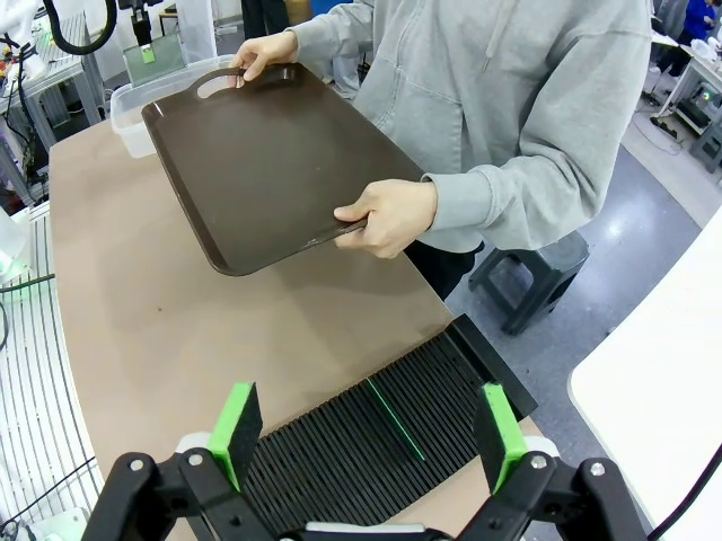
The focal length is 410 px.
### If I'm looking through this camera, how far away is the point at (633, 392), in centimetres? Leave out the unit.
59.1

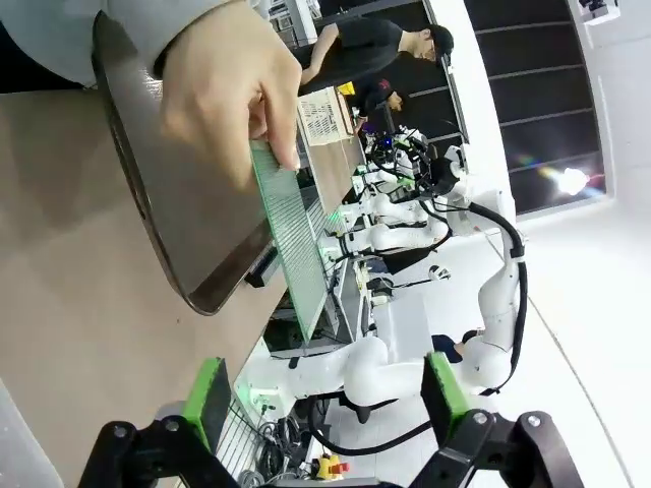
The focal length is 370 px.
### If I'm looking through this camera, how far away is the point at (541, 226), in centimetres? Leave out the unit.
521.2

